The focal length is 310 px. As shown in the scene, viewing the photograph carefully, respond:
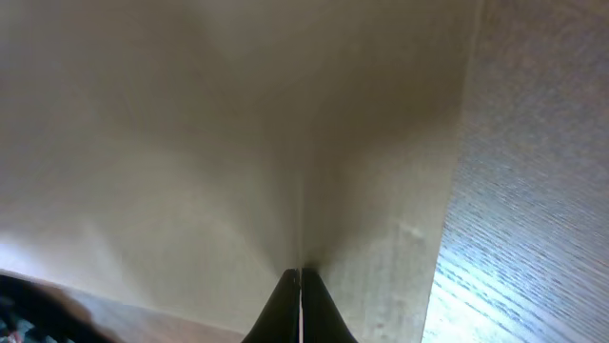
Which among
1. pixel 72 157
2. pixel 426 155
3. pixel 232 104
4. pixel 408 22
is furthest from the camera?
pixel 72 157

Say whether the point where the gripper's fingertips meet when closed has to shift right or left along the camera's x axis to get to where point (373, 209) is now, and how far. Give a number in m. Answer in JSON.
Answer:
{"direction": "right", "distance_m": 0.045}

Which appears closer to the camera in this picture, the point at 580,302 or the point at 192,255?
the point at 580,302

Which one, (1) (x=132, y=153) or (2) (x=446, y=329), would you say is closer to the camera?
(2) (x=446, y=329)

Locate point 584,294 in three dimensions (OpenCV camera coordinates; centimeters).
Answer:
(16.4, 7.2, 17.8)

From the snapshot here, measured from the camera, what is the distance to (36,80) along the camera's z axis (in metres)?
0.24

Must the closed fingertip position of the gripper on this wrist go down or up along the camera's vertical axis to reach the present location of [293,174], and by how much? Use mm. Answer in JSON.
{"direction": "up", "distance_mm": 32}

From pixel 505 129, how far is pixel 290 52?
12.0 centimetres

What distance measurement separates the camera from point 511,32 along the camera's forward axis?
0.14 m

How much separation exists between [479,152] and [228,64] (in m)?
0.15

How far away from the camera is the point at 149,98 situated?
0.21 metres

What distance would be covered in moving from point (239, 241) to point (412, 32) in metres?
0.18

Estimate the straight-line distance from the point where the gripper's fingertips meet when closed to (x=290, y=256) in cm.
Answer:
13.6

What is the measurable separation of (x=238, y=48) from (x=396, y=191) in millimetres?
125

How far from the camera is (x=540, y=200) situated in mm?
167

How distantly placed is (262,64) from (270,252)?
13.3 cm

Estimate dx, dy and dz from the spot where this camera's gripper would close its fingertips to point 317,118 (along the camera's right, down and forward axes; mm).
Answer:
(9, -65, 85)

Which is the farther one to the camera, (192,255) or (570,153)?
(192,255)

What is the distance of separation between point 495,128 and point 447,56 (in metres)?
0.05

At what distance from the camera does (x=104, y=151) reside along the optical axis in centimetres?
25.0

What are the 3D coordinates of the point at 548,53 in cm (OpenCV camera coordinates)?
(11.5, -5.4, 14.3)

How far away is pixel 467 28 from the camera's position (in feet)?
0.48

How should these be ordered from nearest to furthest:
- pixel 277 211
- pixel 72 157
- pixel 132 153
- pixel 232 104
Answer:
pixel 232 104 → pixel 277 211 → pixel 132 153 → pixel 72 157

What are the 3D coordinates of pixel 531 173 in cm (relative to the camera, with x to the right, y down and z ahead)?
(12.3, 0.2, 16.4)

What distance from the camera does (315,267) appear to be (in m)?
0.23

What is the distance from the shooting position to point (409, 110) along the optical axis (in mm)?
164

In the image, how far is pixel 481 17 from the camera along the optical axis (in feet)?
0.48
